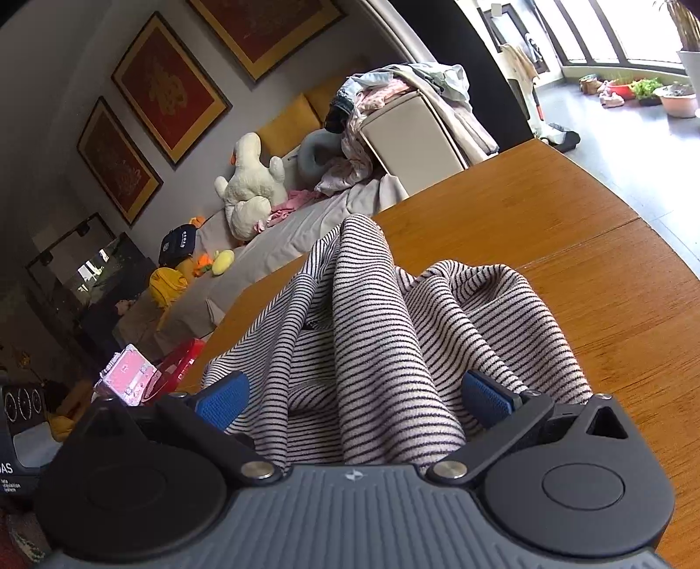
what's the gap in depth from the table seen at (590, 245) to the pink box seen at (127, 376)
The pink box seen at (127, 376) is more remote from the camera than the table seen at (590, 245) by 0.74 metres.

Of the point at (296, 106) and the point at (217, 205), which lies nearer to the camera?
Between the point at (217, 205) and the point at (296, 106), the nearer to the camera turns out to be the point at (296, 106).

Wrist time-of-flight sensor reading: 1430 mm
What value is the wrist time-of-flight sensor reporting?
The wrist time-of-flight sensor reads 1430 mm.

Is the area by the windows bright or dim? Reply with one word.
Bright

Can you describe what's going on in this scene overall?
A gripper is positioned over a wooden table with a striped cloth bunched up in front of it. Behind the table is a sofa with plush toys and piled clothes, under framed red pictures on the wall. Bright light comes in from a windowed area with potted plants.

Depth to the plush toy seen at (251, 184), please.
The z-distance from the camera to the plush toy seen at (251, 184) is 1.65 metres.

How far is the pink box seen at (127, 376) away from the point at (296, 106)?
The Euclidean distance from the pink box seen at (127, 376) to the point at (296, 106) measures 1.58 metres.

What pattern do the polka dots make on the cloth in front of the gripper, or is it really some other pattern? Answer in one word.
Stripes

